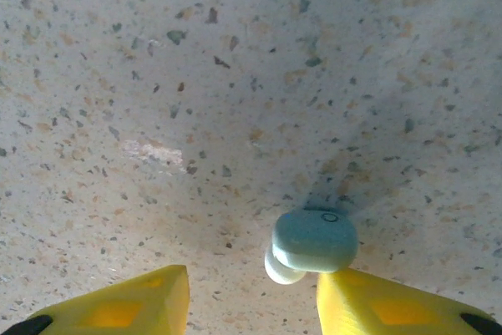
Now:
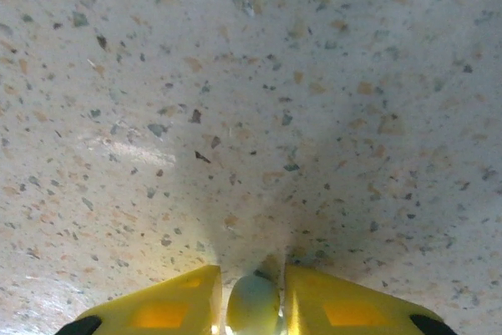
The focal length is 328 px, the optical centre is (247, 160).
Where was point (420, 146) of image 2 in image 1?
[452, 16]
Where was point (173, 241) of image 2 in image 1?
[199, 168]
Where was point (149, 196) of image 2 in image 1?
[173, 116]
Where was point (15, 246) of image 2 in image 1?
[50, 189]
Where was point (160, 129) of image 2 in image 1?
[179, 36]
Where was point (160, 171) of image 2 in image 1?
[182, 85]
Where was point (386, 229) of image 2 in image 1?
[423, 127]
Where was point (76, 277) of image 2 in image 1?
[107, 221]
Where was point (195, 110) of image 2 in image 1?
[212, 9]
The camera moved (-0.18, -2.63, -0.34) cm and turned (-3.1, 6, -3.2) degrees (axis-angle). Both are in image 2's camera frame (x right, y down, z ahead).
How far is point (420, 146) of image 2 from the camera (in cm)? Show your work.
Match in image 1: (452, 16)
Lens distortion: small
With the camera's turn undone = (452, 16) rotated by (3.1, -6, 3.2) degrees = (419, 14)
Disparity in y = 14 - 146 = -132 px
Pixels from centre = 14 - 160 = -146 px
Depth = (focal length * move down - pixels from centre * move ahead) / disparity = (328 * (-2.63) - (-146) * (-0.34)) / (-132) = (-862.64 - 49.64) / (-132) = -912.28 / (-132) = 6.9 cm
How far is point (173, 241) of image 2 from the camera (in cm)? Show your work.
Match in image 1: (199, 168)
Lens distortion: small
With the camera's turn undone = (199, 168) rotated by (3.1, -6, 3.2) degrees = (163, 146)
Disparity in y = 146 - 241 = -95 px
Pixels from centre = 146 - 160 = -14 px
Depth = (focal length * move down - pixels from centre * move ahead) / disparity = (328 * (-2.63) - (-14) * (-0.34)) / (-95) = (-862.64 - 4.76) / (-95) = -867.4 / (-95) = 9.1 cm
